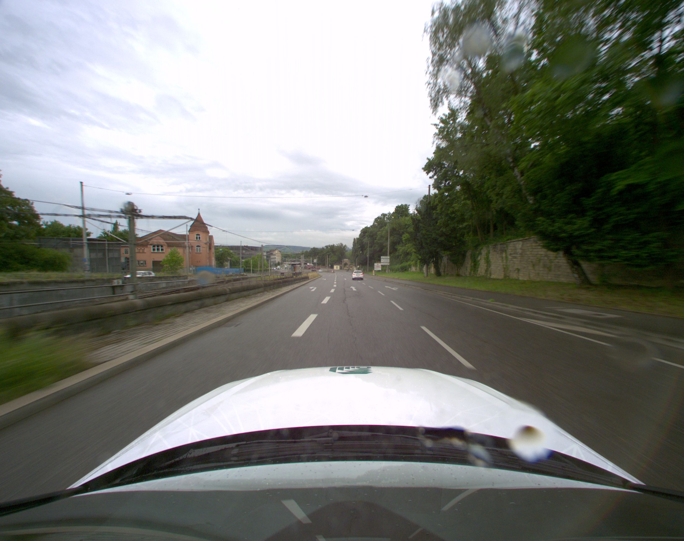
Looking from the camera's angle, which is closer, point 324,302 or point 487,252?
point 324,302

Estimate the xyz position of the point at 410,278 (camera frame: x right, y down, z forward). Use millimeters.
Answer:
(7810, 1089, 31412)

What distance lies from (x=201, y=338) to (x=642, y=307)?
12.5 metres

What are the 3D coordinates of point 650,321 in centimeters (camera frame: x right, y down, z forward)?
(742, 126, 625)

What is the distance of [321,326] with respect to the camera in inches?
274

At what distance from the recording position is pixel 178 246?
221 feet

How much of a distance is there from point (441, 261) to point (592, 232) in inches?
932

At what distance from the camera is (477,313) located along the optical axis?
866 centimetres

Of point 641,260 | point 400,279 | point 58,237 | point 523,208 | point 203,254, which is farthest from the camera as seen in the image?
point 203,254

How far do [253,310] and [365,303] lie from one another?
181 inches

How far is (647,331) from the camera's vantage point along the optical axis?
5.40 meters

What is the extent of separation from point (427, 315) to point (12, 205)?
5728 centimetres

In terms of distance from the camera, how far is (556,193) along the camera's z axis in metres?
11.0

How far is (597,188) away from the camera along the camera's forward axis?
31.4ft

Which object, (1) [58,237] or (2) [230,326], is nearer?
(2) [230,326]

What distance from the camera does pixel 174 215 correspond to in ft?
57.0

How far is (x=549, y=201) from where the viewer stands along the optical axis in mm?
11406

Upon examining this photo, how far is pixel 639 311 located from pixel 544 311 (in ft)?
7.70

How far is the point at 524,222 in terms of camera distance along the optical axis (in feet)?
42.8

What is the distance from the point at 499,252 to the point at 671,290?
1265cm

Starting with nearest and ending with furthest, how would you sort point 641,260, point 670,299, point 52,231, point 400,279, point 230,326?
point 230,326
point 670,299
point 641,260
point 400,279
point 52,231

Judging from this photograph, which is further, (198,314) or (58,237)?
(58,237)

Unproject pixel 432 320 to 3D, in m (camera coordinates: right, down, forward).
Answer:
(2.54, 1.49, 7.56)
